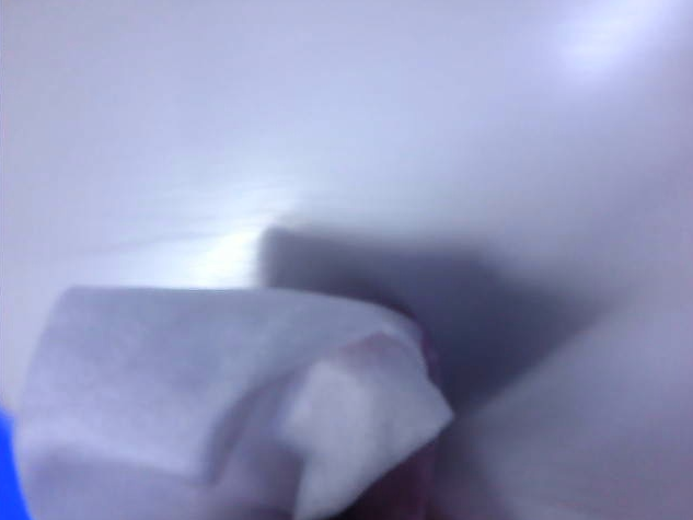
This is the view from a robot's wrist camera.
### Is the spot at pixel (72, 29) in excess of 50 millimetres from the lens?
Yes.

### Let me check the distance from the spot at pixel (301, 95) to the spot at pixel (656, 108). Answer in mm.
Approximately 65 millimetres.

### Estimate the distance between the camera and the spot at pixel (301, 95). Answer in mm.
Approximately 103 millimetres.

